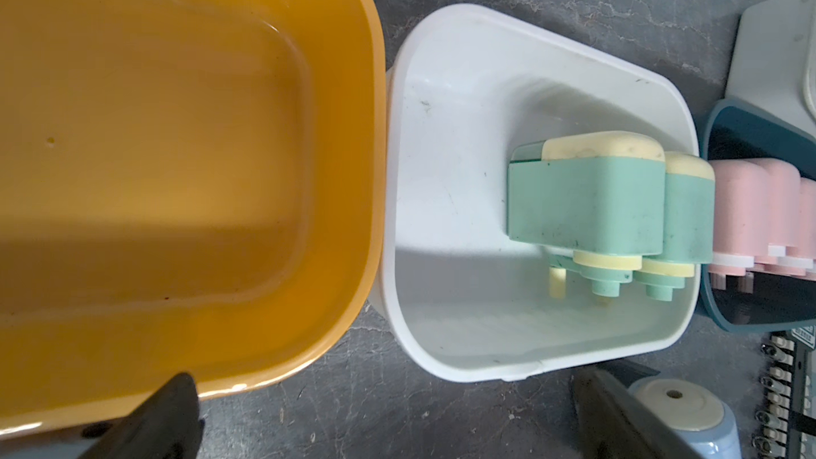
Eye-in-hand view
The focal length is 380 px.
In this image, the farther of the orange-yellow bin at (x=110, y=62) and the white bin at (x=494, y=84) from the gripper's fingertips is the white bin.
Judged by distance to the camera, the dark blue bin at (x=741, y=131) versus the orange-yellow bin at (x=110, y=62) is farther.
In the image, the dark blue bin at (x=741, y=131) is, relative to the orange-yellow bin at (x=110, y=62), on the right.
